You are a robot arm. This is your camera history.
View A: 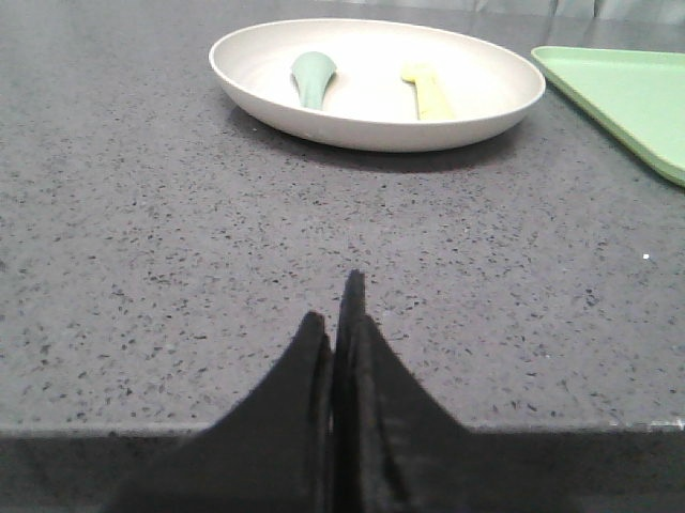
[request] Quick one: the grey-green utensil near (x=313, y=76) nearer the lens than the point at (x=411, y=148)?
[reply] no
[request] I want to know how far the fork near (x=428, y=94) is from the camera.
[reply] around 0.356 m
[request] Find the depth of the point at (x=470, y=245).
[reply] around 0.236 m
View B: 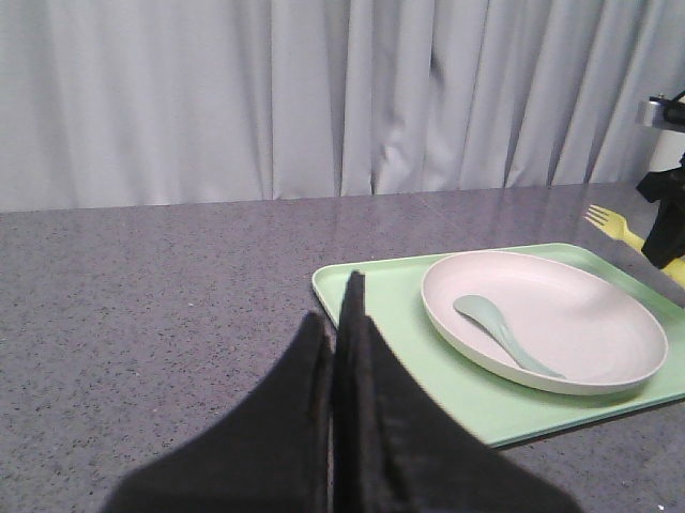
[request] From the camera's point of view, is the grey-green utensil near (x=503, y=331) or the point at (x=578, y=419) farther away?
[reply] the grey-green utensil near (x=503, y=331)
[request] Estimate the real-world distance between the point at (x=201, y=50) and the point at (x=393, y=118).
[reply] around 0.298 m
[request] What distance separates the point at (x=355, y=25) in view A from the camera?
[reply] around 0.450 m
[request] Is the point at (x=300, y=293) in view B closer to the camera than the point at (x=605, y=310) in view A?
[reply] no
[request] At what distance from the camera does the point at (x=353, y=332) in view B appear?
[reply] around 0.108 m
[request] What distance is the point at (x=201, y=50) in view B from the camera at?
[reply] around 0.659 m
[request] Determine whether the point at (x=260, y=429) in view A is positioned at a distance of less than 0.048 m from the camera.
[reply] no
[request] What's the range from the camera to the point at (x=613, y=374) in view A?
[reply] around 0.177 m
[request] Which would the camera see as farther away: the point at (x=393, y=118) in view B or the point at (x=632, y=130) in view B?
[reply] the point at (x=632, y=130) in view B
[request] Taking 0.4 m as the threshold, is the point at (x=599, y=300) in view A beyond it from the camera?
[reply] no
